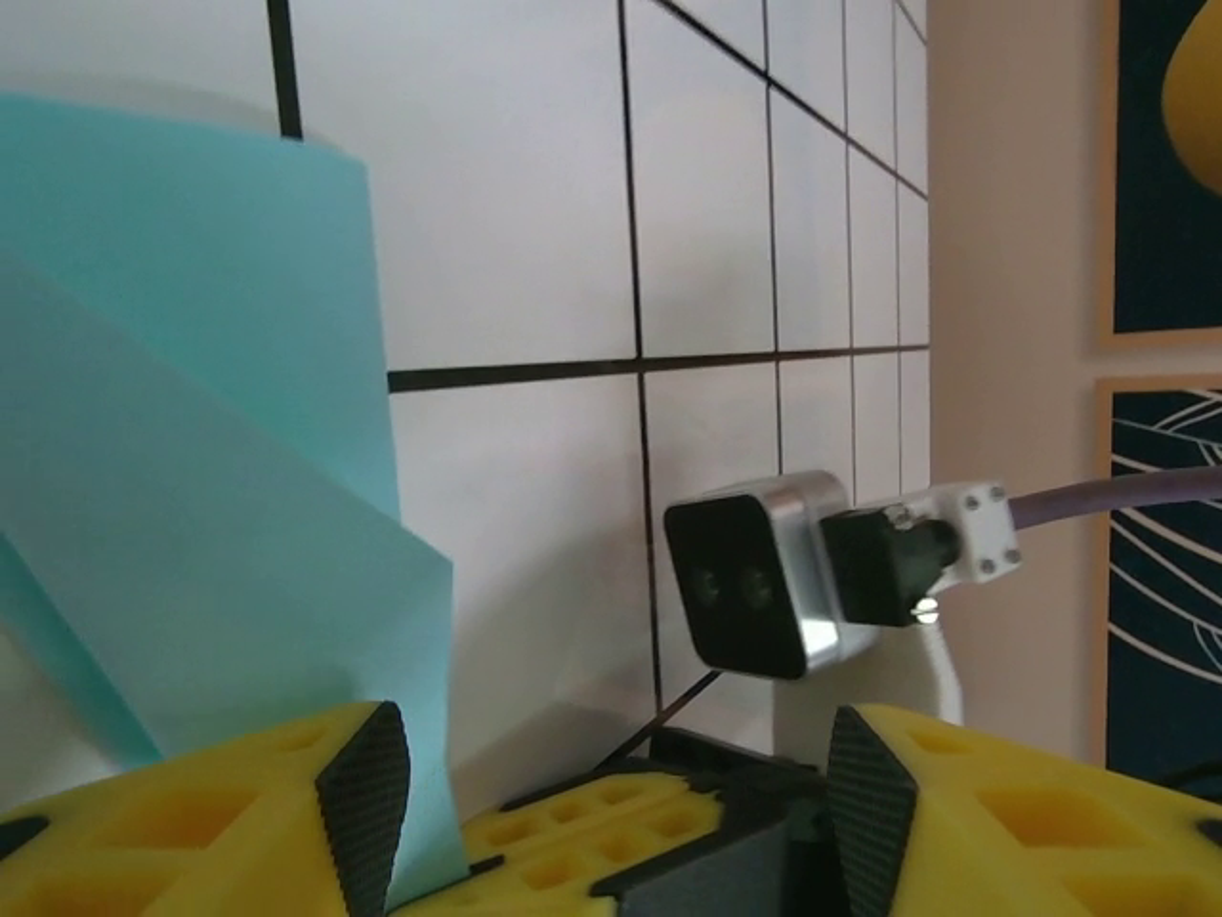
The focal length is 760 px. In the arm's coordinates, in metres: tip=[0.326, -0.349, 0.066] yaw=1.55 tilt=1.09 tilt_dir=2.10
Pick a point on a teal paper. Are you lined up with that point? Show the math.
Teal paper: pixel (243, 597)
Spot straight below the gripper: (337, 676)
Error right in the picture ≈ -0.016 m
Error up in the picture ≈ 0.016 m
Picture right, in the arm's axes = (cos(yaw), sin(yaw)) = (cos(1.55), sin(1.55)) = (0.021, 1.000)
Picture up, in the arm's axes = (-sin(yaw), cos(yaw)) = (-1.000, 0.021)
Move = error right × picture right + error up × picture up = -0.016 × (0.021, 1.000) + 0.016 × (-1.000, 0.021) = (-0.016, -0.016) m
Target = tip + move = (0.326, -0.349) + (-0.016, -0.016) = (0.310, -0.365) m
Distance to move = √((-0.016)² + (-0.016)²) = 0.023 m
Lined up (within 0.02 m)? 0.023 ≥ 0.02, so no
